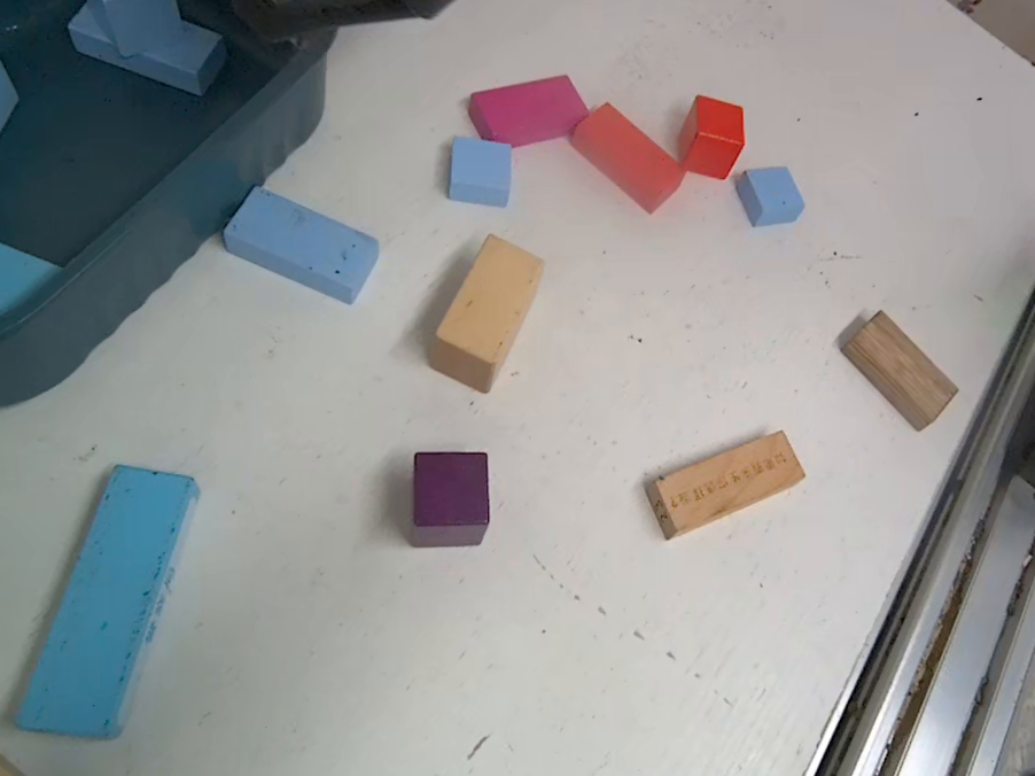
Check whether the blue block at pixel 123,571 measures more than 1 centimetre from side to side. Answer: yes
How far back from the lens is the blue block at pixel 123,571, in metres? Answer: 0.278 metres
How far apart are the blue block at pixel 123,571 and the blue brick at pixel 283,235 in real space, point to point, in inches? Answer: 5.8 inches
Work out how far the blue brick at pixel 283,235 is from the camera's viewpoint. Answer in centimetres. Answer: 35.1 centimetres
